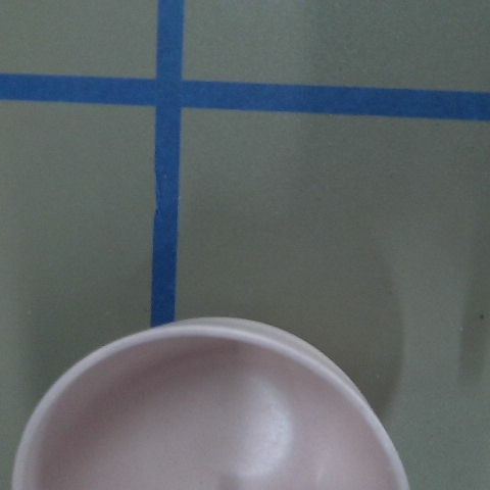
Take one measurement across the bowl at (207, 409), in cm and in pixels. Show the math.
Actual size: about 9.8 cm
Edges: (39, 404), (369, 404)
Size in the image = 369 - 39 = 330 px
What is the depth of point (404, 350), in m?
0.19
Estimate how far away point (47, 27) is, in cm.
18.3
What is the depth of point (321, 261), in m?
0.19
